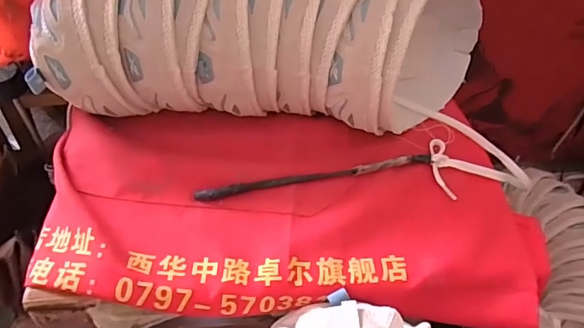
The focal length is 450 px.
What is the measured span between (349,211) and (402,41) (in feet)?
0.508

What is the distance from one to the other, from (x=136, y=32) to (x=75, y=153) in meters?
0.142

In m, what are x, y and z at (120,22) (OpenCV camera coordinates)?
(-0.151, -0.125, 0.386)

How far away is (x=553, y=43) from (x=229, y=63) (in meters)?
0.622

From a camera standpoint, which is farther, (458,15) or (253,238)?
(458,15)

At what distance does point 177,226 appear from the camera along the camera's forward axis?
39.5cm

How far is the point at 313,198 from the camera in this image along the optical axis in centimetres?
41.7

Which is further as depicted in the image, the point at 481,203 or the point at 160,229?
the point at 481,203

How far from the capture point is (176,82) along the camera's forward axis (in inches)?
16.03

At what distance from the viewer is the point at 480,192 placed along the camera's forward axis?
0.437 meters

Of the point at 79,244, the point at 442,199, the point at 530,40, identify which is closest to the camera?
the point at 79,244

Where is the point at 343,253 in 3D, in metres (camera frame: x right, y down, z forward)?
(0.043, 0.075, 0.386)

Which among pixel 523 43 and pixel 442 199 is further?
pixel 523 43

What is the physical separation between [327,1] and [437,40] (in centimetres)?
18.2

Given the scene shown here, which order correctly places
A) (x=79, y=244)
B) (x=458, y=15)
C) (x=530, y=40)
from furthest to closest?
(x=530, y=40) > (x=458, y=15) > (x=79, y=244)

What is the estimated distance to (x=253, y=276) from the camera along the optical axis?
0.369 meters

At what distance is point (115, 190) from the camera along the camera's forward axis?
40.7cm

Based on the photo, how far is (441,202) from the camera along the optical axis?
0.421 m

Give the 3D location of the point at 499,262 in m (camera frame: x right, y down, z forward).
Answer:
(0.175, 0.083, 0.394)

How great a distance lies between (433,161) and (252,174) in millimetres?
180

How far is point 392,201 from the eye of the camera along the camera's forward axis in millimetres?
416

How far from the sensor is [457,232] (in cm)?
40.1

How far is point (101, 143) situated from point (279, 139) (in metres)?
0.178
